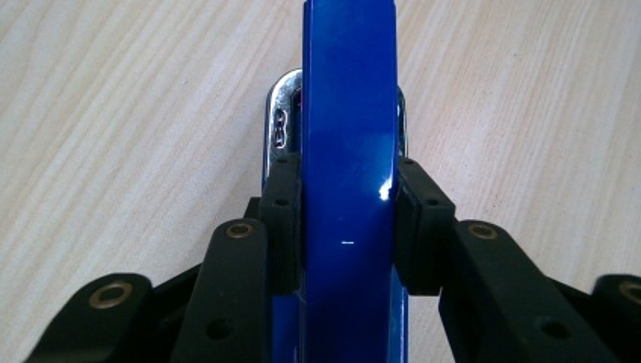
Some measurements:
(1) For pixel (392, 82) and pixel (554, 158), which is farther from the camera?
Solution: pixel (554, 158)
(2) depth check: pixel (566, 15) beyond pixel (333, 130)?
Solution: yes
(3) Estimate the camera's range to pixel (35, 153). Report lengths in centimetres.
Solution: 13.1
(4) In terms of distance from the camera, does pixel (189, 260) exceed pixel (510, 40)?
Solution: no
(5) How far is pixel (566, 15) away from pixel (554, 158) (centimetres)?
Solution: 7.9
